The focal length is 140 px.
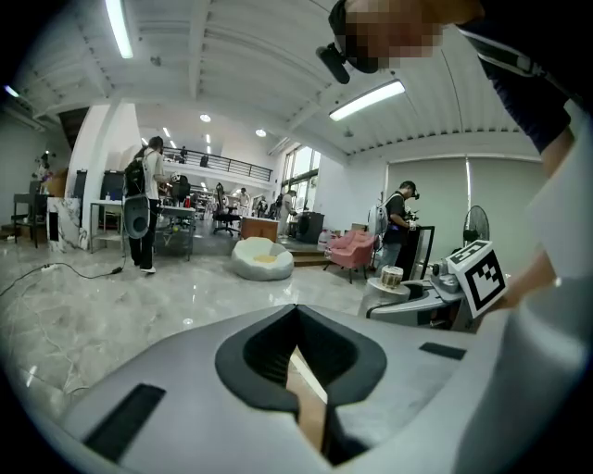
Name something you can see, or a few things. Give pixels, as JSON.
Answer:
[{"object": "brown wall", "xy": [310, 400]}, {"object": "white beanbag", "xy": [259, 259]}]

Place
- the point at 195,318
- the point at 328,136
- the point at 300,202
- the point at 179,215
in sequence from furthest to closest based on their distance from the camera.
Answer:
the point at 300,202
the point at 328,136
the point at 179,215
the point at 195,318

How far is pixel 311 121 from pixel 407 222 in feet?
8.611

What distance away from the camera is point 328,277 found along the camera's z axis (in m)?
2.232

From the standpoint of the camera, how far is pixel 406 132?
6.479ft

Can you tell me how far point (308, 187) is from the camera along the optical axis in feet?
17.404

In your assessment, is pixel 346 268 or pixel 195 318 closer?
pixel 195 318

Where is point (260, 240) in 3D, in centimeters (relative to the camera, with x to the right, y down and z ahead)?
(-58.9, 5.3, 231.8)

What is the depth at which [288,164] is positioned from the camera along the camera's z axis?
616.8 cm

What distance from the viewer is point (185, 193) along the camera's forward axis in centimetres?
234.0

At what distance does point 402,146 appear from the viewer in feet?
7.673

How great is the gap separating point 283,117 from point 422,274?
373.0cm

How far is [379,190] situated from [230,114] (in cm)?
356.2

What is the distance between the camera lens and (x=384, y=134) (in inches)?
89.58

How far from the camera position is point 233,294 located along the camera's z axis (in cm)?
129.6

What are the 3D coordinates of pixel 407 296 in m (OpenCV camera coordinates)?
(0.154, 0.083, 0.155)

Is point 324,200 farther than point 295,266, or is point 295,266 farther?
point 324,200

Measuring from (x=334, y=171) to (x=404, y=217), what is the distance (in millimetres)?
3060
